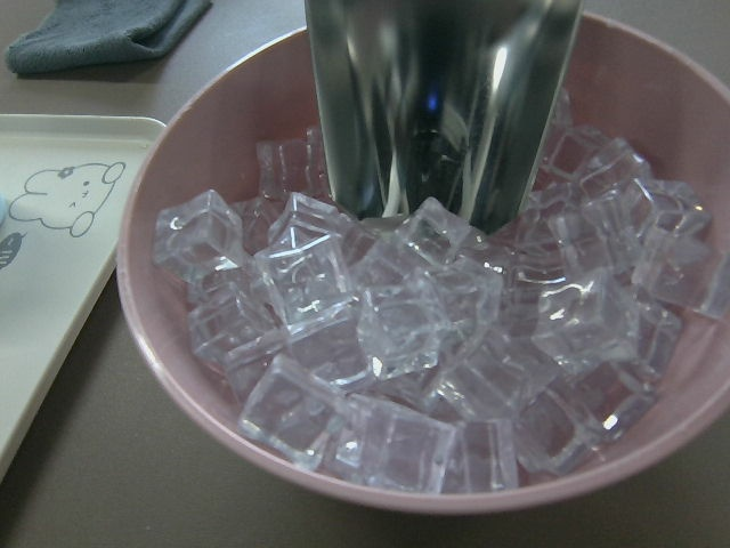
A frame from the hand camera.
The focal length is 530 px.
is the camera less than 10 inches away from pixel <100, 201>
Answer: no
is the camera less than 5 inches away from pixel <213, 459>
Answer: no
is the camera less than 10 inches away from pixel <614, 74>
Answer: yes
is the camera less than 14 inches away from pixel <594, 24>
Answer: yes
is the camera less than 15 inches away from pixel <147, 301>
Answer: yes
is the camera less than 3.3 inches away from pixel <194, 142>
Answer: no
